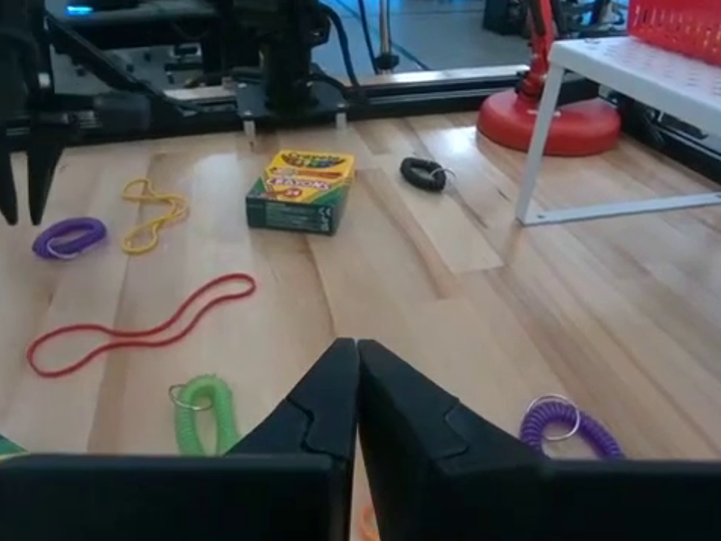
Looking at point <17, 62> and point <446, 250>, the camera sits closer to point <17, 62>.
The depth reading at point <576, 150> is 20.6 in.
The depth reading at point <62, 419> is 9.5 in.
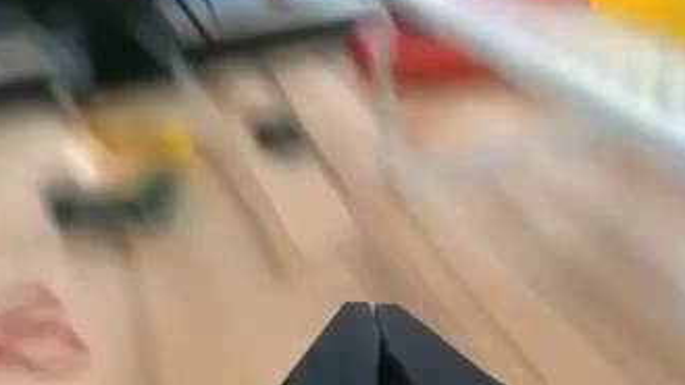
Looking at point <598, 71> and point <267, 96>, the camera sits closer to point <598, 71>.
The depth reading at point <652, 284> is 14.2 in.
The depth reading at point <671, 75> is 9.9 in.
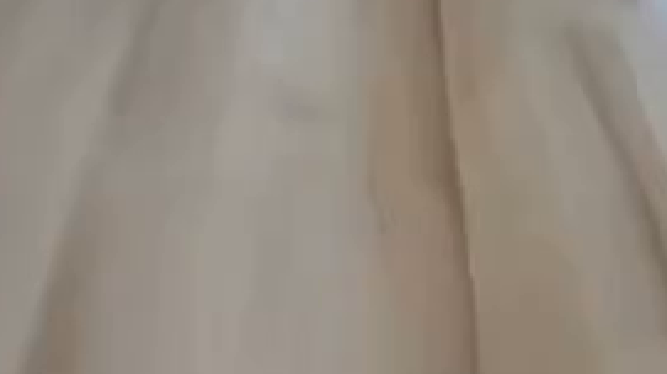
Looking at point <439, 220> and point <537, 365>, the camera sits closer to point <537, 365>.
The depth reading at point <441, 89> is 14.1 in.
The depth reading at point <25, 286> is 10.1 in.
